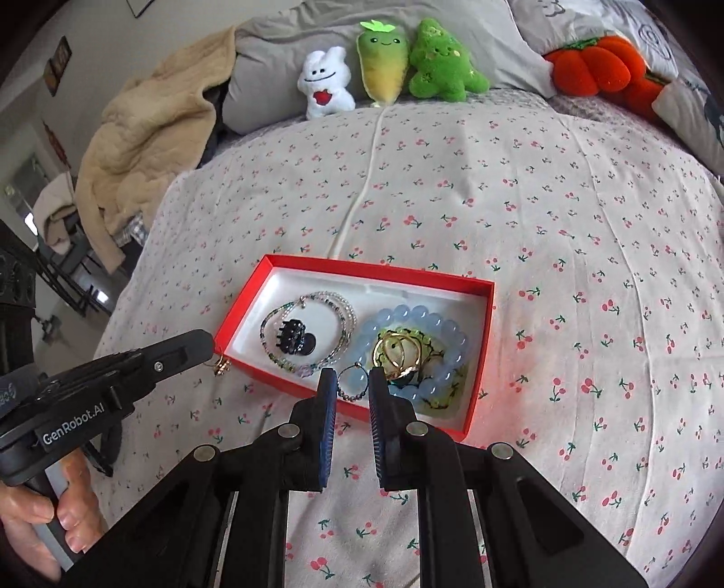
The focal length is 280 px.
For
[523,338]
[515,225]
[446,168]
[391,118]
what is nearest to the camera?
[523,338]

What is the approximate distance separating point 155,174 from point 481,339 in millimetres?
1043

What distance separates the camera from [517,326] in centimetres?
18.4

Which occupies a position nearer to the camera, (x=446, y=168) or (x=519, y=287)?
(x=519, y=287)

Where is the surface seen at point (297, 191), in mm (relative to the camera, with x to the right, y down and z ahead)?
(-83, -167, 375)

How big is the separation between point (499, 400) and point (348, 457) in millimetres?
110

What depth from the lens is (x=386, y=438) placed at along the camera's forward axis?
2.94 inches

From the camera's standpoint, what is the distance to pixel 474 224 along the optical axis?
235 mm

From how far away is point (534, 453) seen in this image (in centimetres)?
12.8

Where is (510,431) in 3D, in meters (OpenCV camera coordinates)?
(0.100, 0.081, 0.144)

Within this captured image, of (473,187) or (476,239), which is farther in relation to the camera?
(473,187)

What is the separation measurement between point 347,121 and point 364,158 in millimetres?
108

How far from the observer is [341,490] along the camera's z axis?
0.158 meters

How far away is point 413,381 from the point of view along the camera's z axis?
0.150 m

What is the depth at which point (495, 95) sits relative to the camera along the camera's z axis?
1.375ft

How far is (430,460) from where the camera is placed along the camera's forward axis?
0.062 meters

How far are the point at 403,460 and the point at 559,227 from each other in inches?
10.57

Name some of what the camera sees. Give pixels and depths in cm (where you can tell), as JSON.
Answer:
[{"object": "small beaded hoop", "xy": [353, 385]}, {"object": "small gold earring", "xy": [221, 367]}, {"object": "orange pumpkin cushion", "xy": [597, 68]}, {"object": "clear bead necklace", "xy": [337, 300]}, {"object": "beige blanket", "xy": [145, 135], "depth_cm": 60.7}, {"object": "red box", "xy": [385, 272], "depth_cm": 18.6}]
